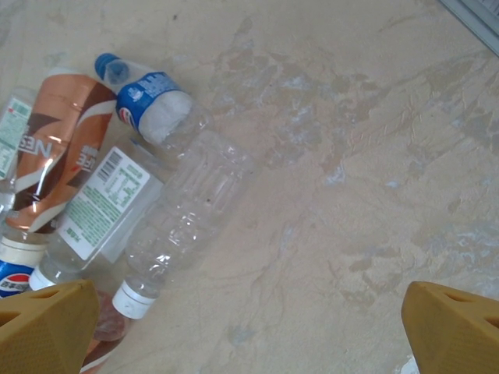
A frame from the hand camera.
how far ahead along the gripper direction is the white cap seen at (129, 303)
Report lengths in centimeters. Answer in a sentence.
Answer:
Along the gripper's pointing direction, the white cap seen at (129, 303) lies ahead of the fingertips by 10.4 centimeters.
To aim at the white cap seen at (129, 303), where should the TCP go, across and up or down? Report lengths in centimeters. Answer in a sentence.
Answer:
The horizontal and vertical correction to target the white cap seen at (129, 303) is 9.6 centimeters left and 12.0 centimeters down.
